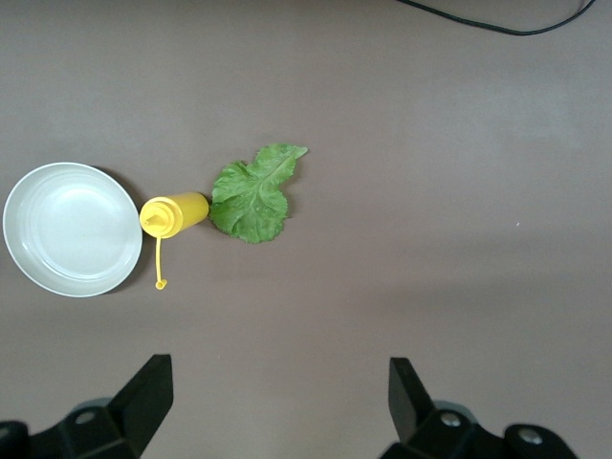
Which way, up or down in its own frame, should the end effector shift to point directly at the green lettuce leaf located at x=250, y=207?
Go up.

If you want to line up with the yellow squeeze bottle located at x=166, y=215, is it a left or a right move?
Easy: left.

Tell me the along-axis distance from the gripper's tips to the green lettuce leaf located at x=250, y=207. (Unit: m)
Around 0.384 metres to go.

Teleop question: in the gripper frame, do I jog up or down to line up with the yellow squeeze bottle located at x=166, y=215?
It's up in the gripper's frame.

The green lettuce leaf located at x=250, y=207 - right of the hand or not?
no

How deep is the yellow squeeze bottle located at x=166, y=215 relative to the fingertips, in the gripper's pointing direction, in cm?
24.8 centimetres along the approach axis.

